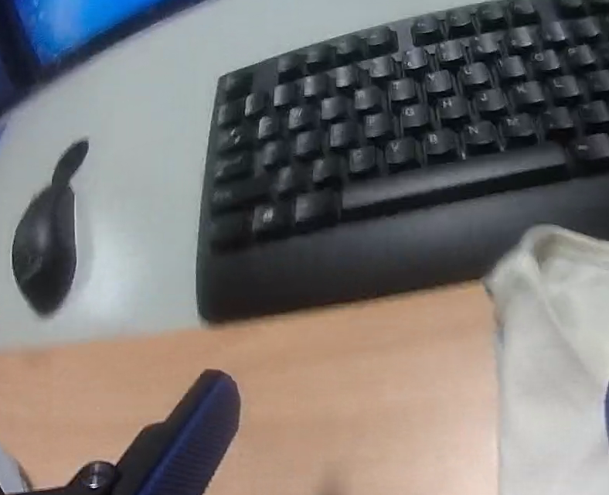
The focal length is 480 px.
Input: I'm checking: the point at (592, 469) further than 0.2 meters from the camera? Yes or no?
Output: No
